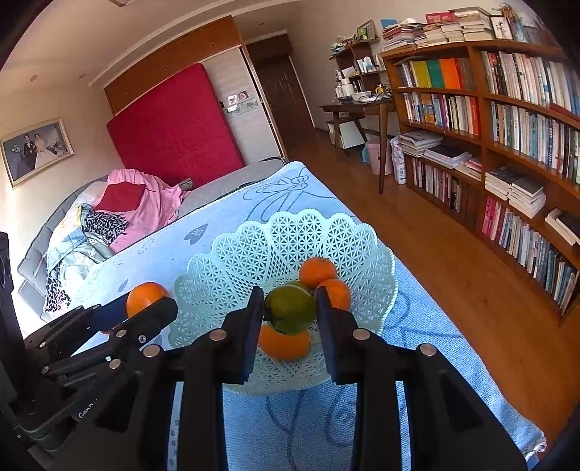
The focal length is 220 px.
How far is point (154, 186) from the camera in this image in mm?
1877

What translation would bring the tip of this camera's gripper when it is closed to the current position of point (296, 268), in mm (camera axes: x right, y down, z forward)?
(10, 0, 139)

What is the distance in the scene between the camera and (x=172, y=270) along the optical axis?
375mm

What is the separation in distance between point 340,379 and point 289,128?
560.2 cm

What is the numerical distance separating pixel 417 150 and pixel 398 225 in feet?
1.834

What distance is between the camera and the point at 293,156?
11.380ft

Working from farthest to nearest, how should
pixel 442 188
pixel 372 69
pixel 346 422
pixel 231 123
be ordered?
1. pixel 231 123
2. pixel 372 69
3. pixel 442 188
4. pixel 346 422

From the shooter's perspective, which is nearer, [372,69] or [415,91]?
[415,91]

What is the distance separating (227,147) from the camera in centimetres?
281.6

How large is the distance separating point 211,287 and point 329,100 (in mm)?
3978

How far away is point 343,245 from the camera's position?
240 mm

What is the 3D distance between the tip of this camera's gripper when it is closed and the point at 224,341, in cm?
6.0

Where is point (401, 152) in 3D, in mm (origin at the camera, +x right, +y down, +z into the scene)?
(914, -686, 1532)

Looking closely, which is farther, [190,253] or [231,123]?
[231,123]

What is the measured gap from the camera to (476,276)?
0.815m

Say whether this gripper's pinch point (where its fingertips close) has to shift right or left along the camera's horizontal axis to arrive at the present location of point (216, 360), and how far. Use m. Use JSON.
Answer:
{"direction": "left", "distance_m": 0.026}

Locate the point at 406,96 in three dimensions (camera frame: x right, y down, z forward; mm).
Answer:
(867, -1034, 1215)

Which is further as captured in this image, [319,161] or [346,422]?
[319,161]

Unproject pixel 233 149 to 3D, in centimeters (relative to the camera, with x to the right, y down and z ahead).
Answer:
(-74.4, -122.3, 284.6)

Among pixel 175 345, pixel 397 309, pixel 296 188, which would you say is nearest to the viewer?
pixel 175 345

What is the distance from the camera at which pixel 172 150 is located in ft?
8.829

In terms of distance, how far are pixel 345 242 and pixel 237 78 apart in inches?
136.07

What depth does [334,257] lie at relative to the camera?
9.70 inches

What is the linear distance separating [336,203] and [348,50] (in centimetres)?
226.6

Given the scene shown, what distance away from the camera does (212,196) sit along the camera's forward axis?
184.1cm

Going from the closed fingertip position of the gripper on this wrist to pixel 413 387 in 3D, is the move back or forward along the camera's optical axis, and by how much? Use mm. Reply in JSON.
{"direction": "back", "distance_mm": 75}

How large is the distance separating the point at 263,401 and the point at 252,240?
0.627 ft
